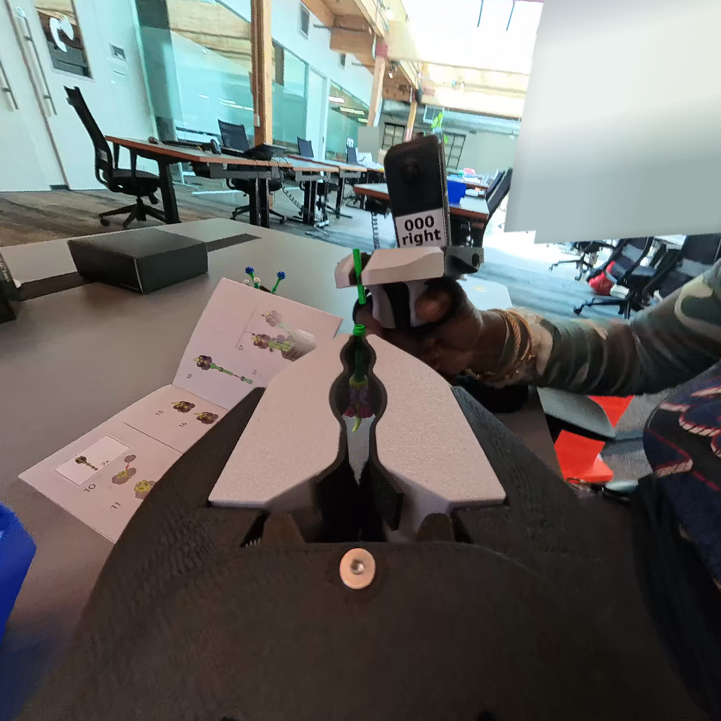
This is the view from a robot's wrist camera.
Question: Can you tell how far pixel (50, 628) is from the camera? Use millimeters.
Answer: 127mm

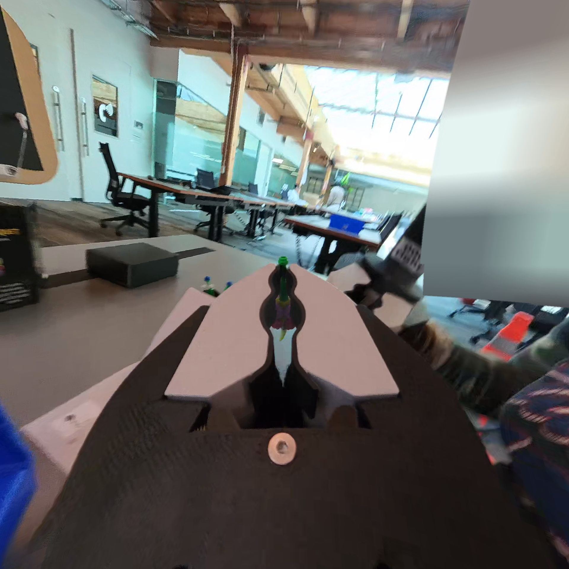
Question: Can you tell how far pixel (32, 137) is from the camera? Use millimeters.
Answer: 371mm

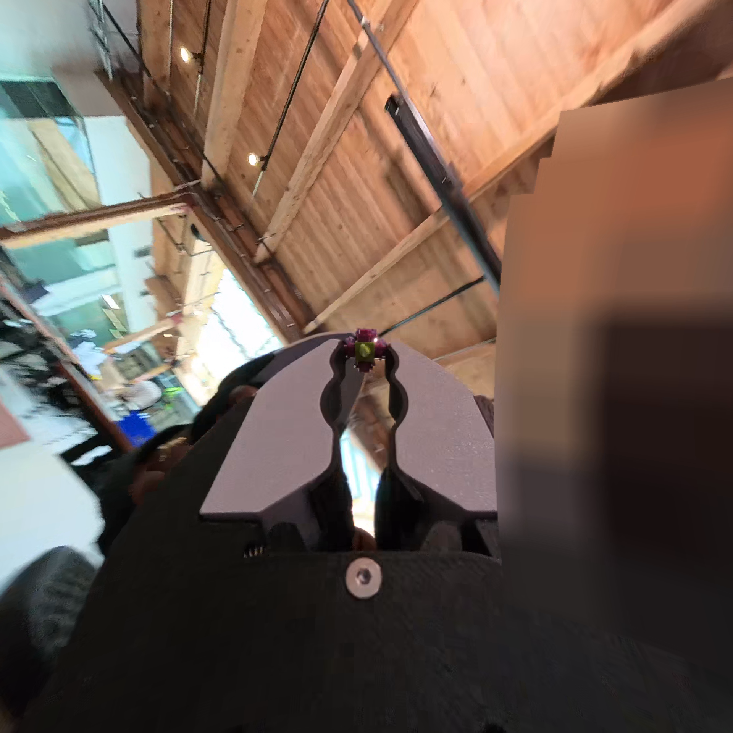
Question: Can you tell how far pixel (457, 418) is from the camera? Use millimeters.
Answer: 85mm

